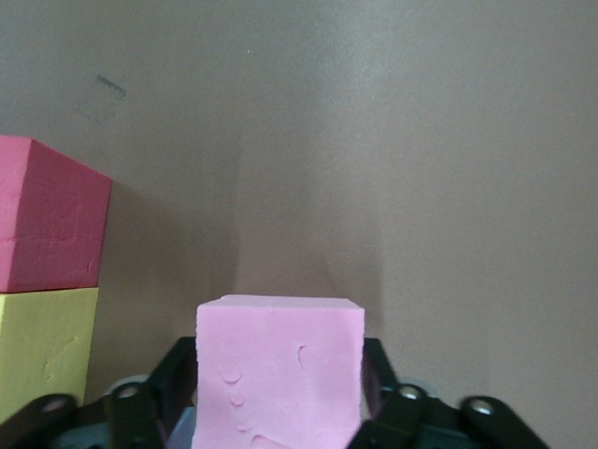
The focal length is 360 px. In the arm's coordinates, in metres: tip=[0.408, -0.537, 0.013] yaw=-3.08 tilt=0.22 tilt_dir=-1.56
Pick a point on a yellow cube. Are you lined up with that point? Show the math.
Yellow cube: at (45, 346)
Where the gripper would land: (279, 365)
Error right in the picture ≈ -0.096 m
Error up in the picture ≈ 0.013 m
Picture right, in the arm's axes = (cos(yaw), sin(yaw)) = (cos(-3.08), sin(-3.08)) = (-0.998, -0.062)
Picture up, in the arm's axes = (-sin(yaw), cos(yaw)) = (0.062, -0.998)
Move = error right · picture right + error up · picture up = -0.096 · (-0.998, -0.062) + 0.013 · (0.062, -0.998) = (0.097, -0.007) m
New position = tip + move = (0.408, -0.537) + (0.097, -0.007) = (0.505, -0.544) m
Length of the move = √(0.097² + (-0.007)²) = 0.097 m
Lined up (within 0.02 m)? 0.097 ≥ 0.02, so no
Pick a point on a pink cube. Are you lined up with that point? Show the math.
Pink cube: at (279, 369)
Where the gripper would land: (279, 365)
Error right in the picture ≈ 0.002 m
Error up in the picture ≈ 0.007 m
Picture right, in the arm's axes = (cos(yaw), sin(yaw)) = (cos(-3.08), sin(-3.08)) = (-0.998, -0.062)
Picture up, in the arm's axes = (-sin(yaw), cos(yaw)) = (0.062, -0.998)
Move = error right · picture right + error up · picture up = 0.002 · (-0.998, -0.062) + 0.007 · (0.062, -0.998) = (-0.002, -0.007) m
New position = tip + move = (0.408, -0.537) + (-0.002, -0.007) = (0.406, -0.544) m
Length of the move = √((-0.002)² + (-0.007)²) = 0.007 m
Lined up (within 0.02 m)? 0.007 < 0.02, so yes
